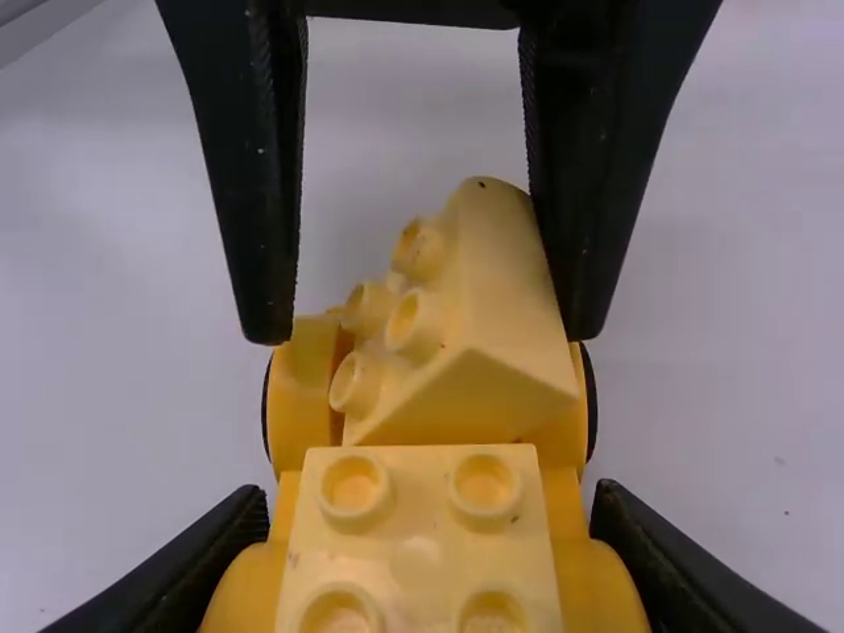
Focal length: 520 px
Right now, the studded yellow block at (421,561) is 1.4 inches from the gripper tips.
